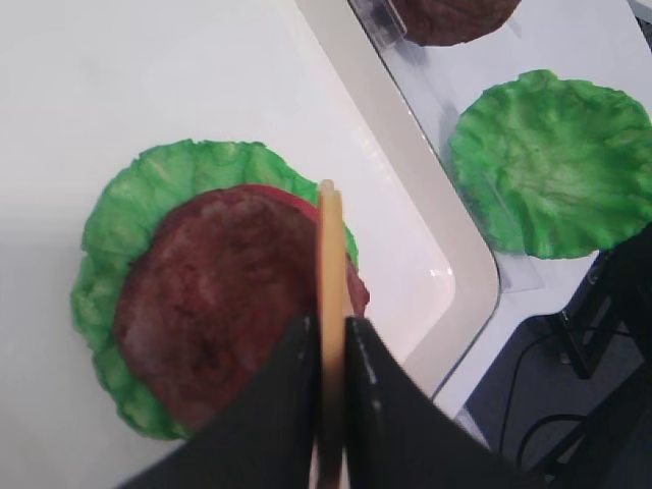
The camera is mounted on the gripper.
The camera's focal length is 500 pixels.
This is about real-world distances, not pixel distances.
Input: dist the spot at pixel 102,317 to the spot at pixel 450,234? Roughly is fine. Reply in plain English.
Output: Somewhere around 19 cm.
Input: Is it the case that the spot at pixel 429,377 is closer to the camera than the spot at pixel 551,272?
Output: Yes
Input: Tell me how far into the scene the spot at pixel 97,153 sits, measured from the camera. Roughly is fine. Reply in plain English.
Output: Somewhere near 19 cm.
